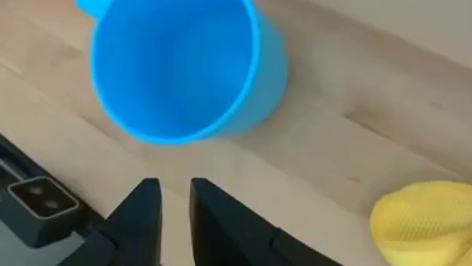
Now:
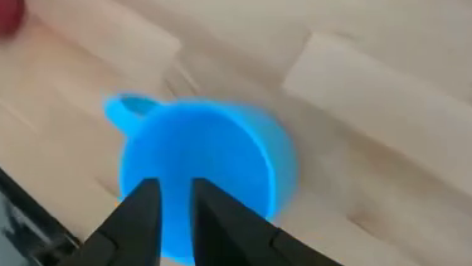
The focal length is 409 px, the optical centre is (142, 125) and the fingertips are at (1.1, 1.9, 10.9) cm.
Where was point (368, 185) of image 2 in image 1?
[366, 77]
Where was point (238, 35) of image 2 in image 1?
out of view
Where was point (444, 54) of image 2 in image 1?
out of view
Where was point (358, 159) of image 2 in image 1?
[354, 49]
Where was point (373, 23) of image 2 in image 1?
out of view
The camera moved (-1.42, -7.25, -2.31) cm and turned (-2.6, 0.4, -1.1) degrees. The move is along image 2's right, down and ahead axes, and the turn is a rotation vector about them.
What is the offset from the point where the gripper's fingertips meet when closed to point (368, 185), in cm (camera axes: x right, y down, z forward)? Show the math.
In image 1: (366, 77)
Lens distortion: small
Corrected for the turn = (366, 77) rotated by (2.6, -0.4, 1.1) degrees = (365, 63)
Disparity in y = 63 − 185 = -122 px
Pixels from centre = 63 − 125 = -62 px
Depth = (focal length × move down − pixels from centre × move ahead) ÷ disparity = (409 × (-7.25) − (-62) × (-2.31)) ÷ (-122) = (-2965.25 − 143.22) ÷ (-122) = -3108.47 ÷ (-122) = 25.5 cm
Right of the camera = (x − centre x) × depth ÷ focal length = (368 − 142) × 25.5 ÷ 409 = 14.1 cm
Down from the camera = (y − centre y) × depth ÷ focal length = (185 − 125) × 25.5 ÷ 409 = 3.7 cm
Offset = (right, down, depth) − fingertips = (14.1, 3.7, 25.5) − (1.1, 1.9, 10.9) = (13.0, 1.8, 14.6) cm
Would closing now pinch that exact spot? no
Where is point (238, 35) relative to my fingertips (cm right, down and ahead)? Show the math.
In image 1: out of view, so can't triangulate
Depth by eye ≈ 28.9 cm
Right of the camera = (x − centre x) × depth ÷ focal length = (238 − 142) × 28.9 ÷ 409 = 6.8 cm
Down from the camera = (y − centre y) × depth ÷ focal length = (35 − 125) × 28.9 ÷ 409 = -6.4 cm
Offset = (right, down, depth) − fingertips = (6.8, -6.4, 28.9) − (1.1, 1.9, 10.9) = (5.7, -8.3, 18.0) cm
Would closing now pinch that exact spot? no
